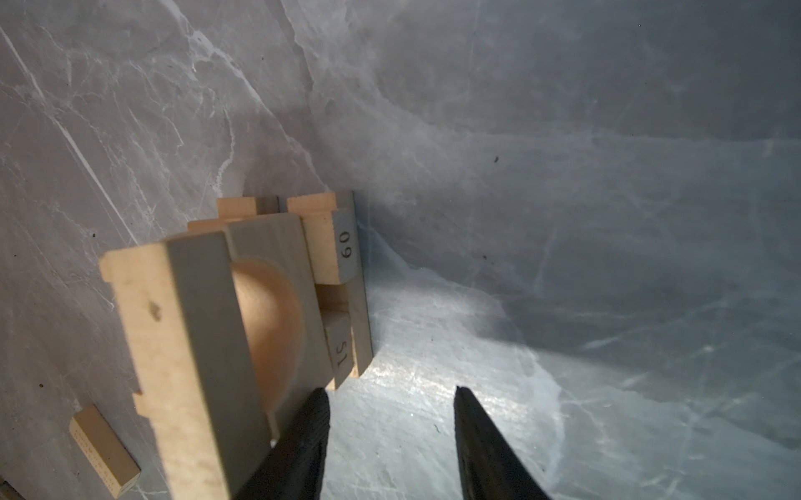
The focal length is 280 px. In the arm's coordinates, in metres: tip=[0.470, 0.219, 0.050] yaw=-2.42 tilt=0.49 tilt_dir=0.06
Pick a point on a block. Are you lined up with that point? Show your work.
Block: pixel (101, 446)
Spot straight below the gripper: (417, 351)
Gap right in the image ≈ -0.280 m
Gap up in the image ≈ -0.140 m
Image right, in the arm's axes = (cos(yaw), sin(yaw)) = (cos(-2.42), sin(-2.42)) = (-0.751, -0.661)
Image up, in the arm's axes = (-sin(yaw), cos(yaw)) = (0.661, -0.751)
Move = gap right * image right + gap up * image up = -0.280 * (-0.751, -0.661) + (-0.140) * (0.661, -0.751) = (0.118, 0.290) m
New position = tip + move = (0.470, 0.219) + (0.118, 0.290) = (0.588, 0.509) m
Length of the move = sqrt(0.118^2 + 0.290^2) = 0.313 m
Lined up (within 0.02 m)? 0.313 >= 0.02, so no
